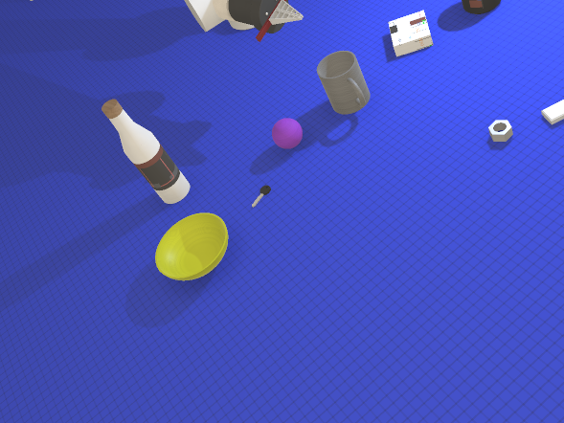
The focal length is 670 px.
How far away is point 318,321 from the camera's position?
991 mm

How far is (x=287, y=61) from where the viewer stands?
1435mm

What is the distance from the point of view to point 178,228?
1.188 meters

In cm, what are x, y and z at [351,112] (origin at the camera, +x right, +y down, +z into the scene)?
(13.0, -18.5, 125.0)

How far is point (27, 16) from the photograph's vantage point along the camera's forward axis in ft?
6.961

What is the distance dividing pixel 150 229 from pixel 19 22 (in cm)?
119.8

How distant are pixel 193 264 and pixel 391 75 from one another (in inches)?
20.32

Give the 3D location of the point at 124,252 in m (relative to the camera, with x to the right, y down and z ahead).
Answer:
(-0.292, 0.075, 1.253)

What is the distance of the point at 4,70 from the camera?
194.0 centimetres

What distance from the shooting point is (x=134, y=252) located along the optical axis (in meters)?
1.242

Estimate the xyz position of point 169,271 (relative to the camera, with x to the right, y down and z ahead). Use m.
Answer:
(-0.190, 0.101, 1.146)

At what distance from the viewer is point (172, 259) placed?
3.842 ft

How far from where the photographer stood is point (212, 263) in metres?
1.093

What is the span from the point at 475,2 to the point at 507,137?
13.53 inches

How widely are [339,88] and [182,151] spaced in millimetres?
364

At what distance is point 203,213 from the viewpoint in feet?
3.850
